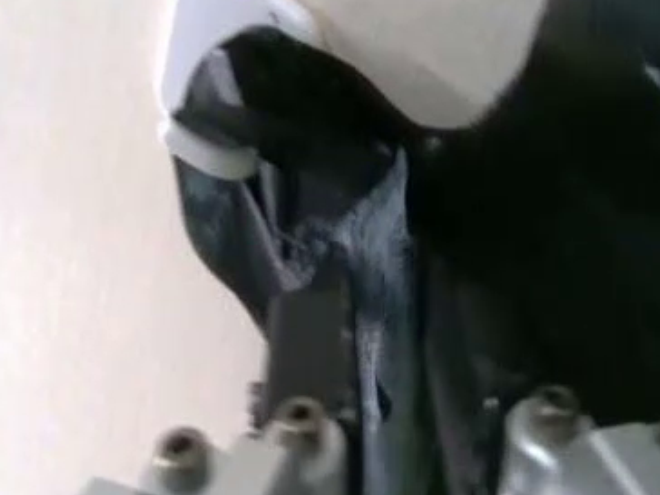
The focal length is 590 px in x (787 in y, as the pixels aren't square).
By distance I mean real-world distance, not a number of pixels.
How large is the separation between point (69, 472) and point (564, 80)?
319mm

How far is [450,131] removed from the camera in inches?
5.83

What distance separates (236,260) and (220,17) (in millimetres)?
60

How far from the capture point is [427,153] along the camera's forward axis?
0.147 m

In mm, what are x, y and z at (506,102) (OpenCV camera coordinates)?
(43, -26, 145)

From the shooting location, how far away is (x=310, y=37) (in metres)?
0.169

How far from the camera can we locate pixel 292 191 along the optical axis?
150 millimetres

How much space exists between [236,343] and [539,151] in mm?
136

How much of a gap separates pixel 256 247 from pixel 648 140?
0.312 ft

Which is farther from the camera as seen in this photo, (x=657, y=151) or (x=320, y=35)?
(x=320, y=35)

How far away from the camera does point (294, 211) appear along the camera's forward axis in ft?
0.493

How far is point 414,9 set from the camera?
15.6 cm

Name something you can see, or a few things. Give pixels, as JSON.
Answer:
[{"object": "hook", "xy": [213, 2]}]

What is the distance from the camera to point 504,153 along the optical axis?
0.145m

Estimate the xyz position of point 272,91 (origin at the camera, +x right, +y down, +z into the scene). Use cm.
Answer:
(-1.4, -2.9, 14.5)

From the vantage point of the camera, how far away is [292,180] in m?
0.149
